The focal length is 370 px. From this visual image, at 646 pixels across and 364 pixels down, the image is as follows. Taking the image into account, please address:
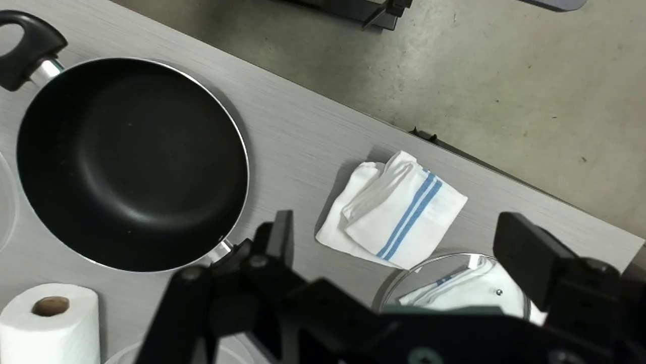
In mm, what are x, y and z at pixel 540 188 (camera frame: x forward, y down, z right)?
(1468, 20, 858)

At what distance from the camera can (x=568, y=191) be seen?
1477 mm

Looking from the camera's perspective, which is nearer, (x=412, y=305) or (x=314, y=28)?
(x=412, y=305)

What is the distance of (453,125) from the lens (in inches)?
54.12

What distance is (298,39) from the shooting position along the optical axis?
4.122ft

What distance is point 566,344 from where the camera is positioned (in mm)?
77

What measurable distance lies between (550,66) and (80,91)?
57.17 inches

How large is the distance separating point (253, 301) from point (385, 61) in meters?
1.293

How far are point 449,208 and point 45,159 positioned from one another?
0.510 meters

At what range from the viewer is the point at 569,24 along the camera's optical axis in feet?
4.248

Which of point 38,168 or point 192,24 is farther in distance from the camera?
point 192,24

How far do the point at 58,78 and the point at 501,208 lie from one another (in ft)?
1.961

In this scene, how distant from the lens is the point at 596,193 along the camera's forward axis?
148.9 cm

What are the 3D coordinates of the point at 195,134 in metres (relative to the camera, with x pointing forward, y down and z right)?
(0.497, -0.066, -0.173)

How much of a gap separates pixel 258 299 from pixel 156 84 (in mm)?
441

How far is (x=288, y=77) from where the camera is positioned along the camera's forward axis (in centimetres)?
129.3

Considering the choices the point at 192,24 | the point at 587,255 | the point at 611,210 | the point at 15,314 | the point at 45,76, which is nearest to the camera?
the point at 45,76

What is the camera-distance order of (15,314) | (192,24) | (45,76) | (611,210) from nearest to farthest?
1. (45,76)
2. (15,314)
3. (192,24)
4. (611,210)

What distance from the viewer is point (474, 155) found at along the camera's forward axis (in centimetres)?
141.1

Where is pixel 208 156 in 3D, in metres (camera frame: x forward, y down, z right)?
(0.506, -0.037, -0.158)

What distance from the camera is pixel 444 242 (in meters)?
0.572

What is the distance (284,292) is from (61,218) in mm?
459

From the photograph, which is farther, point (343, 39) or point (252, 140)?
point (343, 39)
